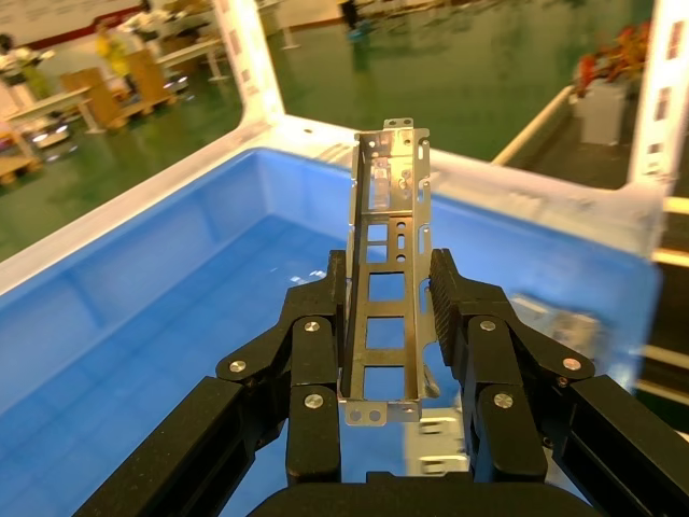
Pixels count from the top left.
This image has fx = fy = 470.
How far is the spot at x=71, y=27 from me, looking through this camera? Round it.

That's 4.26 metres.

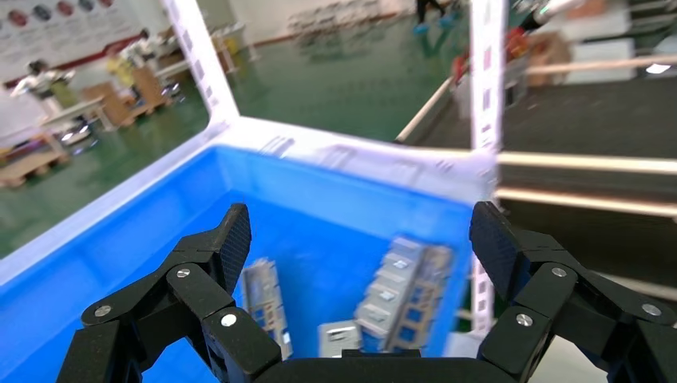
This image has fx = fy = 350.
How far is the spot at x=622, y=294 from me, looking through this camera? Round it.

That's 0.10 metres.

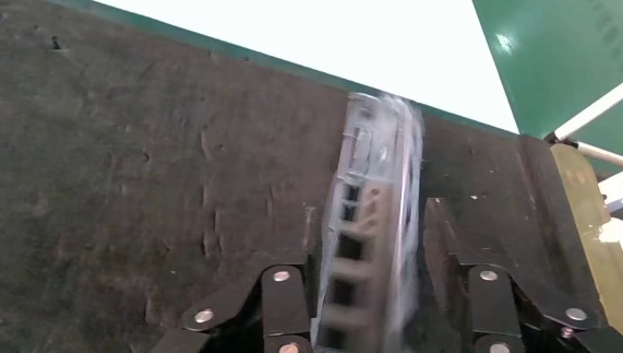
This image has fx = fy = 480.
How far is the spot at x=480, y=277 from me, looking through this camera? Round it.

That's 0.11 metres.

